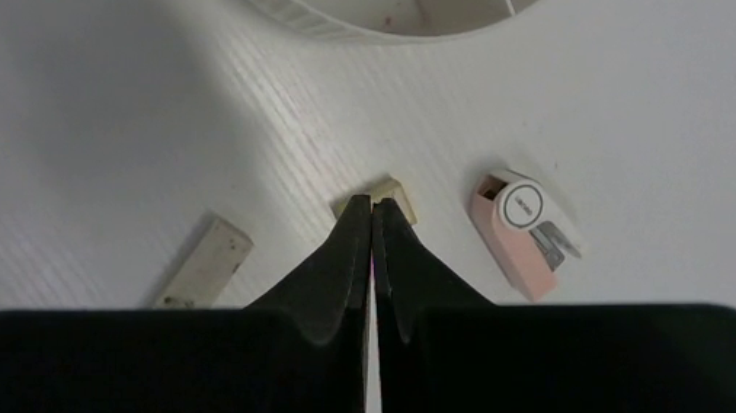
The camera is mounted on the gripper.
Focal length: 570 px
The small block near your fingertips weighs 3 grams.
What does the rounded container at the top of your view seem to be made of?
Probably plastic

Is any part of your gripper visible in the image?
Yes, it is.

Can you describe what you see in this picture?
My dark gripper fingers are over a pale surface with two small blocks, a small two-tone gadget that looks like a stapler, and part of a rounded container.

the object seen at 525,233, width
3.9 centimetres

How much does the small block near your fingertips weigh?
3 grams

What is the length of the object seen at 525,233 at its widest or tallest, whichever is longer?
5.9 centimetres

